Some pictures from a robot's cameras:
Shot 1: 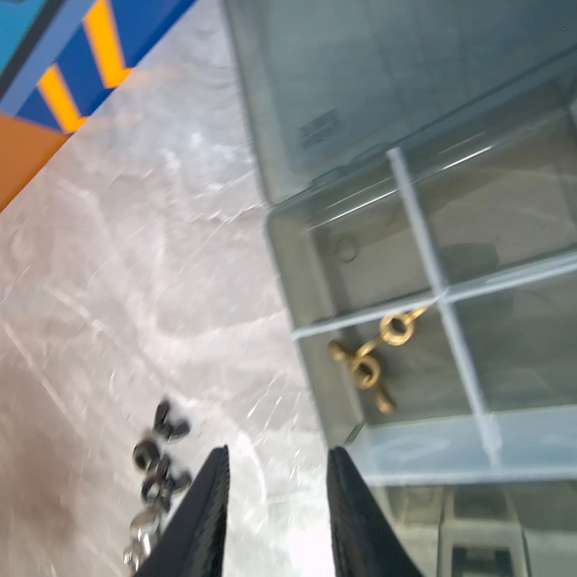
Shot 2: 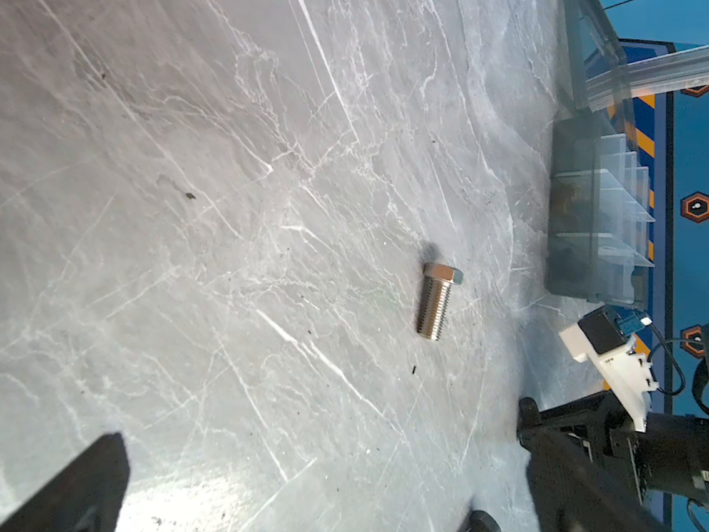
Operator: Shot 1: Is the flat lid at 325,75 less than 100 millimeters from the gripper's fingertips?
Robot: No
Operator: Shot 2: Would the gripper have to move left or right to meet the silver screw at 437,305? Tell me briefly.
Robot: The answer is right.
